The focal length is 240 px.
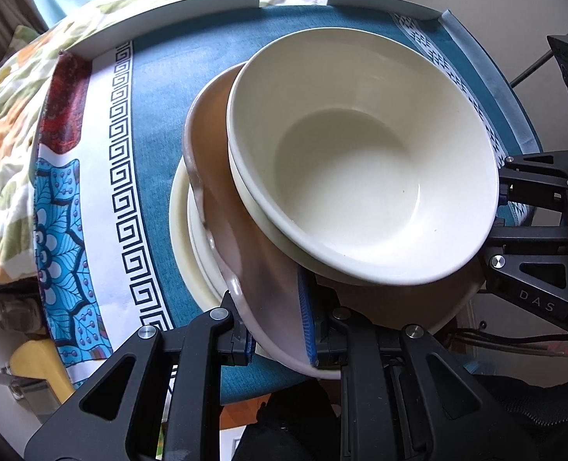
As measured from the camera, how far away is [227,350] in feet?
0.225

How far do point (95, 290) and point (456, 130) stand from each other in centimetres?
27.5

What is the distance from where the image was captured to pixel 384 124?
0.126 meters

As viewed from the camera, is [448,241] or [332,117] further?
[332,117]

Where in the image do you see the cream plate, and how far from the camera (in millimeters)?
(187, 241), 127 millimeters

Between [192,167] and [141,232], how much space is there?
0.115 meters

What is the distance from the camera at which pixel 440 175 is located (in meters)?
0.110

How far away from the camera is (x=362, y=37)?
0.089 metres

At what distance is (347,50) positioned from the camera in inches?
3.80

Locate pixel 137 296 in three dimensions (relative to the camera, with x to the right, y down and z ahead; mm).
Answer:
(-111, 53, 154)

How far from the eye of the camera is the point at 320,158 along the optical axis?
12.2cm

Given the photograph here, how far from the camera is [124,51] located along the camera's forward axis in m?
0.185

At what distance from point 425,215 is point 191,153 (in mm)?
116

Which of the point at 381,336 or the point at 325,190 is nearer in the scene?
the point at 381,336

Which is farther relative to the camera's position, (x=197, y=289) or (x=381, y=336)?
(x=197, y=289)

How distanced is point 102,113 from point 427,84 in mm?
277

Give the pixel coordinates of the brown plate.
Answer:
(249, 241)

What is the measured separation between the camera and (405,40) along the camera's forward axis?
245 mm

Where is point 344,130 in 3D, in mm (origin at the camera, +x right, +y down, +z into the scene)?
(35, -56, 125)
